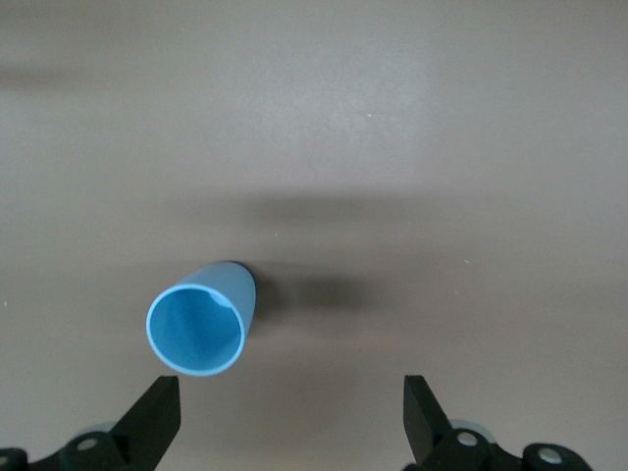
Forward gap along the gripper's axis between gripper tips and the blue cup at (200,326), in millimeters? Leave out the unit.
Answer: 201
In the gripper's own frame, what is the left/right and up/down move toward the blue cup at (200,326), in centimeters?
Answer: 10.3 to the left / 4.0 down
